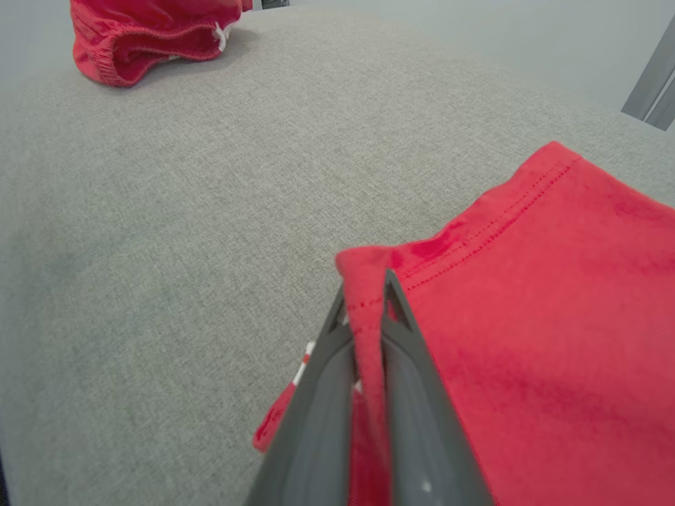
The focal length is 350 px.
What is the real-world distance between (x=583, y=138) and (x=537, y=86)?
0.099 metres

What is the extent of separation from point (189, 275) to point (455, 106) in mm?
229

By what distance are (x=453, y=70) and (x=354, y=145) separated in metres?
0.165

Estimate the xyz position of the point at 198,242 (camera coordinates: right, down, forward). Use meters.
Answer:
(-0.075, -0.006, 0.192)

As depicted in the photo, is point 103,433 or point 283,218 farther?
point 283,218

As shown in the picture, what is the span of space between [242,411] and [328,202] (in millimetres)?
116

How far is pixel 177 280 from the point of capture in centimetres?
17.9

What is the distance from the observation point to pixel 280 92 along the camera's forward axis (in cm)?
29.0

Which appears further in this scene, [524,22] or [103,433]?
[524,22]

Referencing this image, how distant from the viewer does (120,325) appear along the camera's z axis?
0.555ft

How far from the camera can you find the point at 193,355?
15.4 cm

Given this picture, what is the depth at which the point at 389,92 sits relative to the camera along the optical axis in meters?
0.285

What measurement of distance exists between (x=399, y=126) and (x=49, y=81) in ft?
1.200

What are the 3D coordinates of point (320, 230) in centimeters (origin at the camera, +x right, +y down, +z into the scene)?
(-0.8, -1.2, 18.7)

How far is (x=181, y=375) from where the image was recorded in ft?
0.490

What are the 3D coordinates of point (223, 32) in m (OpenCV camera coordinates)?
(-0.112, -0.219, 0.344)

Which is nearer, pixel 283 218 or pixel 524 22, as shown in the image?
pixel 283 218

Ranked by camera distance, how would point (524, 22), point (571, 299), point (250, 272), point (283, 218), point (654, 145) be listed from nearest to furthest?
point (571, 299), point (250, 272), point (283, 218), point (654, 145), point (524, 22)

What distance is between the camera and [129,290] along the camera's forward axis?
0.180 metres

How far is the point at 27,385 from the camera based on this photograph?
0.160 m

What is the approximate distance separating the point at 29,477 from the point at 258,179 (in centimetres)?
17.4

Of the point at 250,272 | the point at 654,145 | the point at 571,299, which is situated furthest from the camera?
the point at 654,145

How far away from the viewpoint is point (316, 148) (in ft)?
0.772
